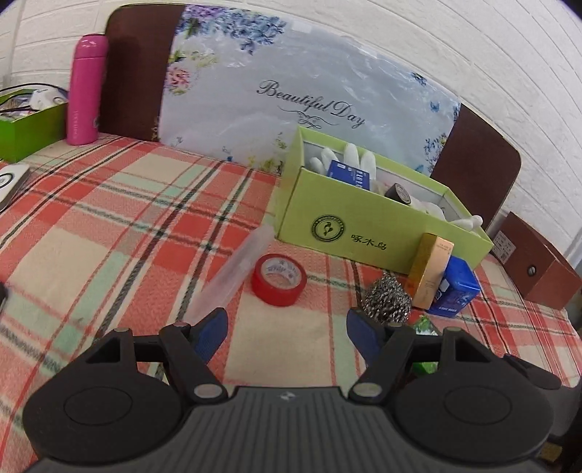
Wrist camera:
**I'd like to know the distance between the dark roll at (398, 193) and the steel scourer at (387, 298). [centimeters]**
Roughly 15.4 cm.

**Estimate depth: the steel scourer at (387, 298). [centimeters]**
22.1 cm.

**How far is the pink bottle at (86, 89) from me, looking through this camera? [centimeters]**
Depth: 29.4 cm.

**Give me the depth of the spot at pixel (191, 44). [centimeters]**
Close to 31.6 cm.

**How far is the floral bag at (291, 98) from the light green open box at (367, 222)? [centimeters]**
About 24.0 cm, straight-line.

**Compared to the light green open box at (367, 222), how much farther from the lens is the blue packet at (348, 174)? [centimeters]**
Just about 6.1 cm.

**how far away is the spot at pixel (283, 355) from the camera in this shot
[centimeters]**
Estimated at 19.0 cm.

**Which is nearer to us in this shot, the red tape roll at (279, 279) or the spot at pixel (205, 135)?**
The red tape roll at (279, 279), by the look of it.

